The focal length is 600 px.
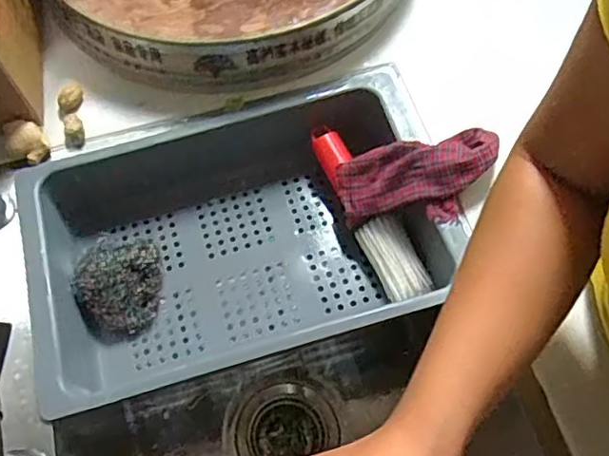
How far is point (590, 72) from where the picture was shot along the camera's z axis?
328 mm

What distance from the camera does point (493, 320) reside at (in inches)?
13.41

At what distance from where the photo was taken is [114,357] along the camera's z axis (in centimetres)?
58.3

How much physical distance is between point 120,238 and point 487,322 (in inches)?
16.40

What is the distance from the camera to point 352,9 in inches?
23.07

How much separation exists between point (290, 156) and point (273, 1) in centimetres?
16.9

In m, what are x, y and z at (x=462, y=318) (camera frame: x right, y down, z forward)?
(0.090, 0.052, 0.348)

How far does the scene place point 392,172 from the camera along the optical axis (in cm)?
56.8

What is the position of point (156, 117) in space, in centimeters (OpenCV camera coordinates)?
(-15.3, -11.5, 61.4)

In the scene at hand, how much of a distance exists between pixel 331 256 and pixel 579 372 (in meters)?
0.246

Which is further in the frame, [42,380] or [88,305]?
[88,305]

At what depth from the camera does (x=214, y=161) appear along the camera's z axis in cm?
64.2

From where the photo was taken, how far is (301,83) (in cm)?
63.3

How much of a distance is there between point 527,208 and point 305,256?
0.291 m

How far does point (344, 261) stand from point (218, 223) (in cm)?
14.2

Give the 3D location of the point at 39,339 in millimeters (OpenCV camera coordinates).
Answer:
(-232, 98, 515)

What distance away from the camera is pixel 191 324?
0.595 meters

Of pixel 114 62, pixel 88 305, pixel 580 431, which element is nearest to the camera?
pixel 580 431

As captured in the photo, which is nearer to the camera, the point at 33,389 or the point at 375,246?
the point at 33,389

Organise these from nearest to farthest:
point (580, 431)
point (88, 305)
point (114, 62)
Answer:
point (580, 431)
point (88, 305)
point (114, 62)

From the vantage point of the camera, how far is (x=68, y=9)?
594mm

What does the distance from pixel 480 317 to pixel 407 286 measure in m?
0.236

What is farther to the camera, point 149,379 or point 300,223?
point 300,223
